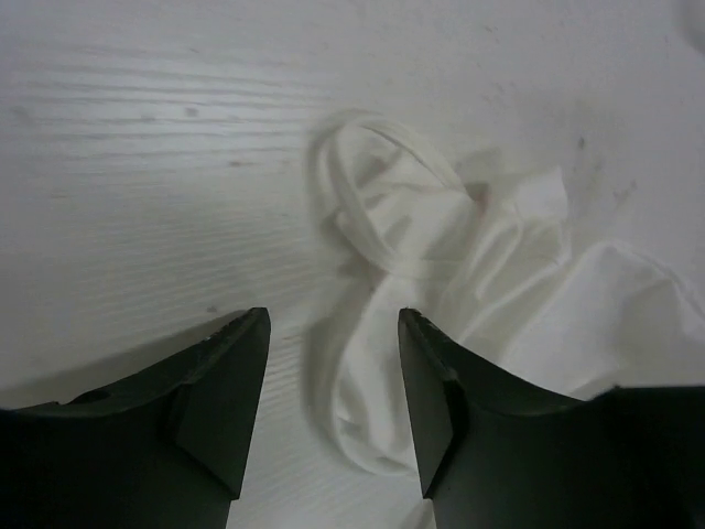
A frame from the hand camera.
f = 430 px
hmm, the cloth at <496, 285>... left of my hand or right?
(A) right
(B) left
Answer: (A)
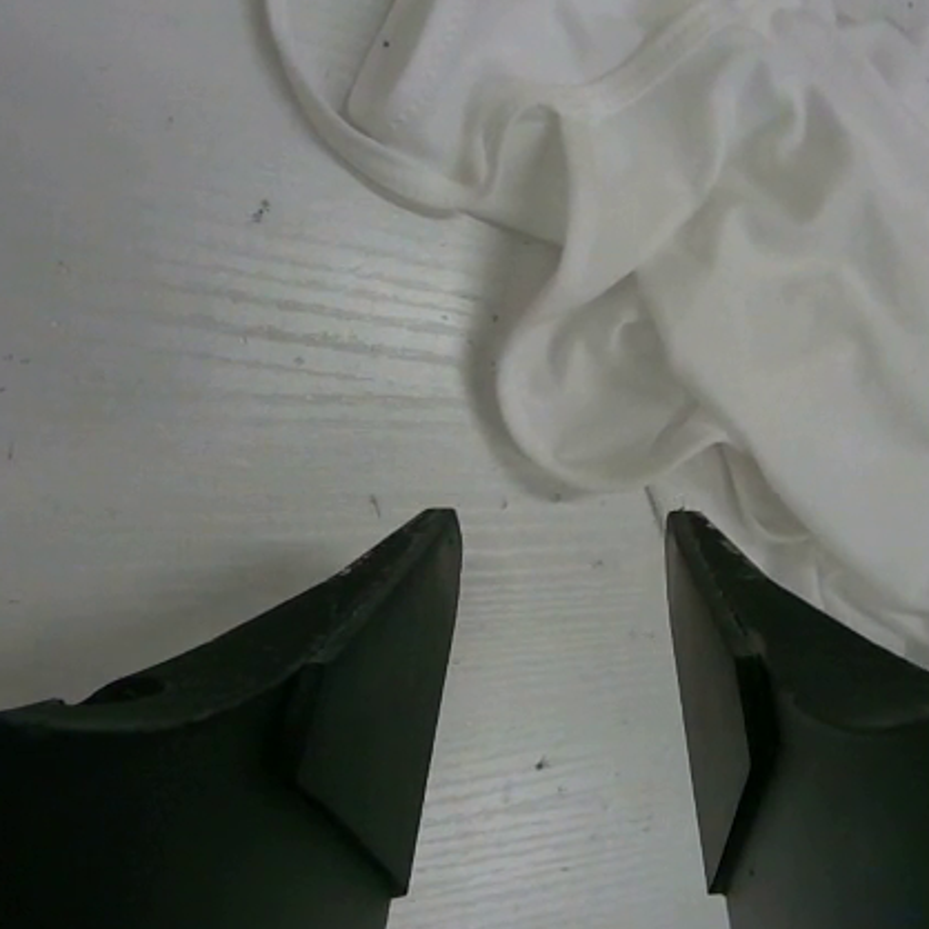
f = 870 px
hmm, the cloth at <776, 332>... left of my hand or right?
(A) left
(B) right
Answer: (B)
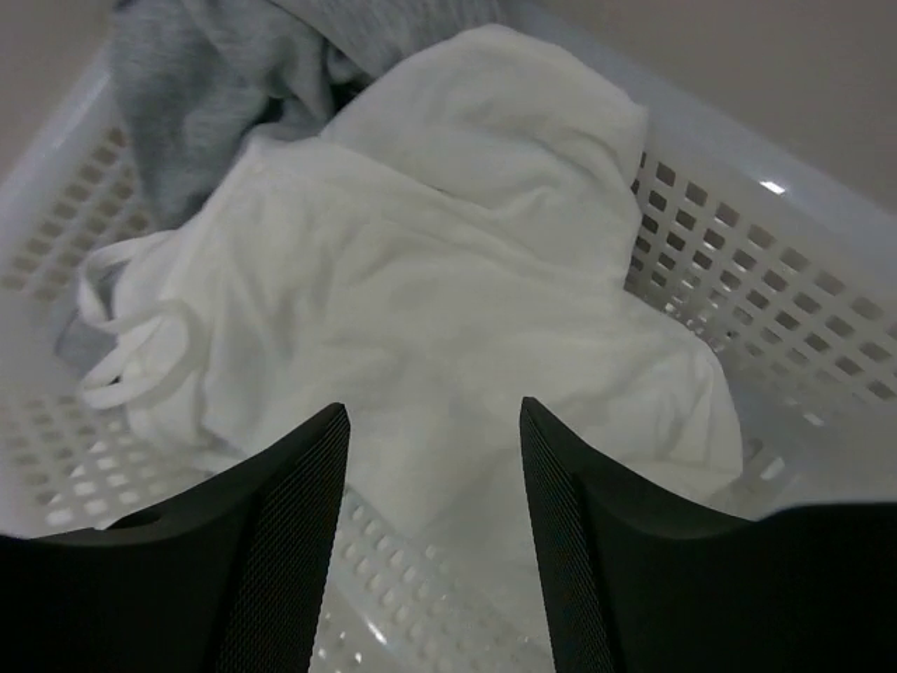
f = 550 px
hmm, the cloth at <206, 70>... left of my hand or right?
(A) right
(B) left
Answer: (B)
